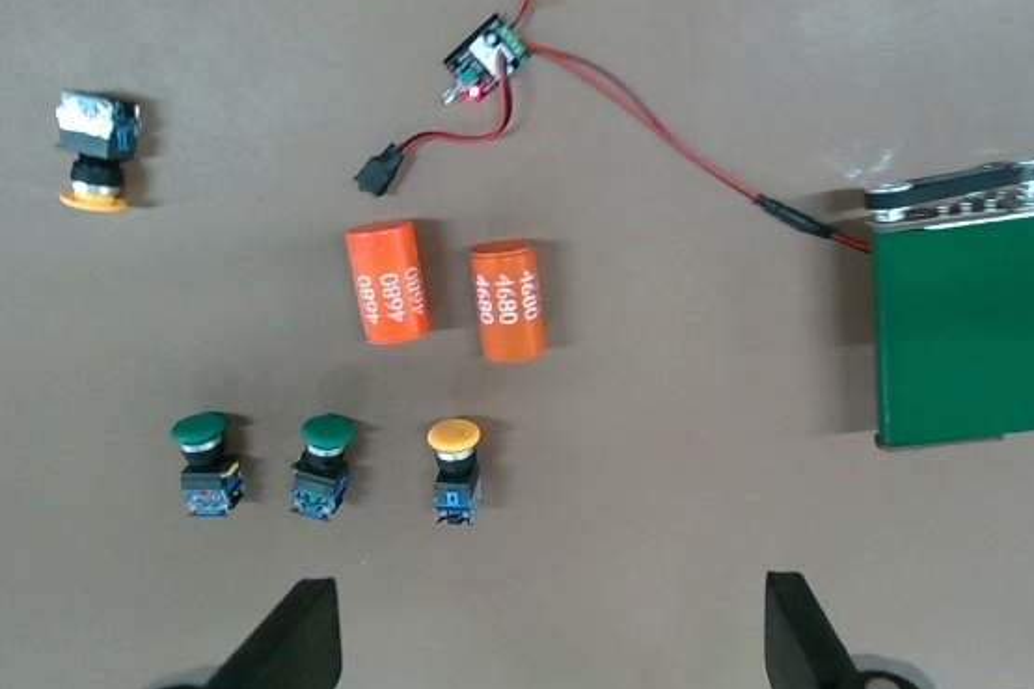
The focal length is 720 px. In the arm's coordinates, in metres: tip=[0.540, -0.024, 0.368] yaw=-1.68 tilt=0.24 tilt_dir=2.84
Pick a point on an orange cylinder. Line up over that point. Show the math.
Orange cylinder: at (382, 250)
Going straight down, the gripper lands at: (610, 239)
Error right in the picture ~ -0.152 m
Error up in the picture ~ 0.003 m
Picture right, in the arm's axes = (cos(yaw), sin(yaw)) = (cos(-1.68), sin(-1.68)) = (-0.109, -0.994)
Picture up, in the arm's axes = (-sin(yaw), cos(yaw)) = (0.994, -0.109)
Move = error right * picture right + error up * picture up = -0.152 * (-0.109, -0.994) + 0.003 * (0.994, -0.109) = (0.020, 0.151) m
Goal = tip + move = (0.540, -0.024) + (0.020, 0.151) = (0.560, 0.127) m
Length of the move = sqrt(0.020**2 + 0.151**2) = 0.152 m
Lined up to begin with (within 0.02 m)? 0.152 >= 0.02, so no
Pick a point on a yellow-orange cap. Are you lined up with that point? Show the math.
Yellow-orange cap: at (453, 436)
Going straight down, the gripper lands at: (610, 239)
Error right in the picture ~ -0.120 m
Error up in the picture ~ -0.143 m
Picture right, in the arm's axes = (cos(yaw), sin(yaw)) = (cos(-1.68), sin(-1.68)) = (-0.109, -0.994)
Picture up, in the arm's axes = (-sin(yaw), cos(yaw)) = (0.994, -0.109)
Move = error right * picture right + error up * picture up = -0.120 * (-0.109, -0.994) + (-0.143) * (0.994, -0.109) = (-0.129, 0.135) m
Goal = tip + move = (0.540, -0.024) + (-0.129, 0.135) = (0.411, 0.111) m
Length of the move = sqrt((-0.129)**2 + 0.135**2) = 0.187 m
Lined up (within 0.02 m)? 0.187 >= 0.02, so no
